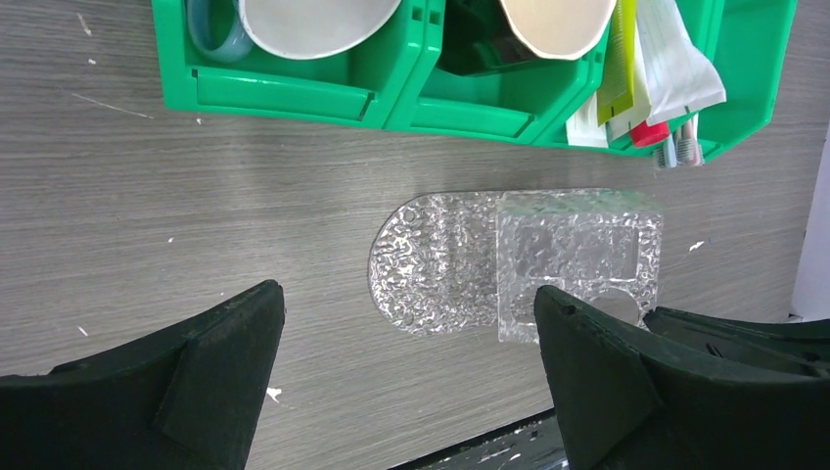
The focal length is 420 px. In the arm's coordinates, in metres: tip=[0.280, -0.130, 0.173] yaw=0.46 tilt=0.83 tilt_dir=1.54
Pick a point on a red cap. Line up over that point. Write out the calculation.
Red cap: pixel (647, 134)
Where the gripper would land: (303, 229)
Gap right in the picture ≈ 0.248 m
Gap up in the picture ≈ 0.069 m
Picture right, in the arm's axes = (cos(yaw), sin(yaw)) = (cos(0.46), sin(0.46)) = (0.896, 0.444)
Picture up, in the arm's axes = (-sin(yaw), cos(yaw)) = (-0.444, 0.896)
Move = gap right · picture right + gap up · picture up = 0.248 · (0.896, 0.444) + 0.069 · (-0.444, 0.896) = (0.192, 0.172) m
Target = tip + move = (0.280, -0.130) + (0.192, 0.172) = (0.472, 0.042) m
Distance to move = √(0.192² + 0.172²) = 0.258 m
Lined up already (within 0.02 m)? 0.258 ≥ 0.02, so no
